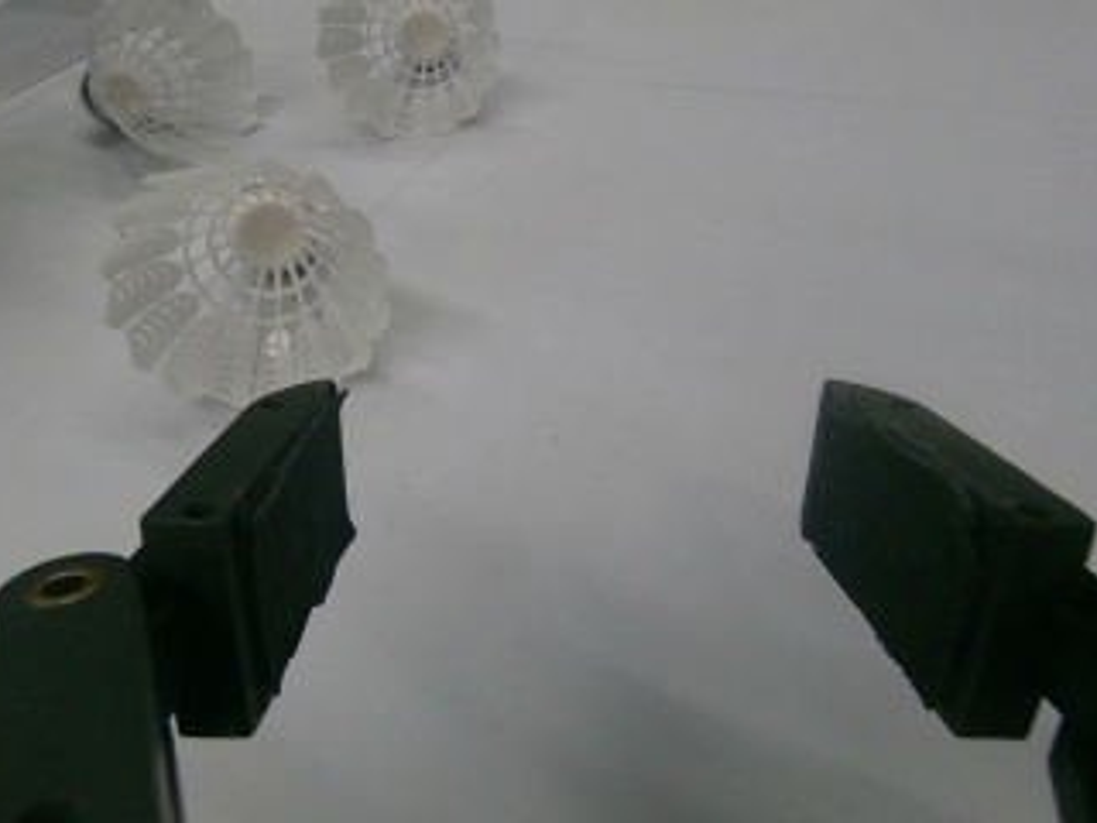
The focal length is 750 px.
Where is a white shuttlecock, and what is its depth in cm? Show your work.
Pixel: (409, 49)
Edges: (330, 68), (495, 68)
Span in the image = 495 - 330 = 165 px
Real span: about 6.0 cm
Depth = focal length * real span / span in the image = 750 * 6.0 / 165 = 27.3 cm
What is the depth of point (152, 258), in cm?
17.2
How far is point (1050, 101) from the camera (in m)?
0.24
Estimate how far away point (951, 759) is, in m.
0.11
